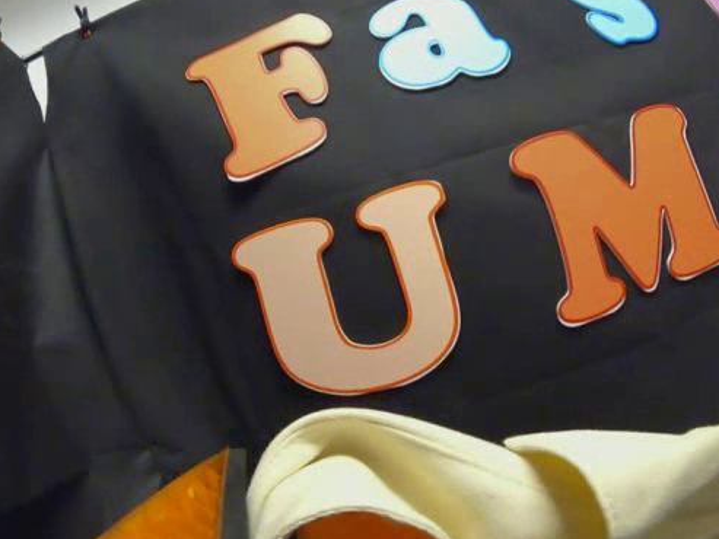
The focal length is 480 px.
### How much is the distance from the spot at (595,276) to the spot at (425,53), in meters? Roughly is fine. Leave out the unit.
0.48

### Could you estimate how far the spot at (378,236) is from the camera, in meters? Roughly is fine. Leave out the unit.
0.68

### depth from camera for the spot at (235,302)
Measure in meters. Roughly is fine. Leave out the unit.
0.71

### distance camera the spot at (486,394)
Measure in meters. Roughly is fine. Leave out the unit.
0.62

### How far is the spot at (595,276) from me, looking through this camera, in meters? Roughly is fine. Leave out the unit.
0.61

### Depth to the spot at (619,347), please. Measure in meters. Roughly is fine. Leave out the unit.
0.59

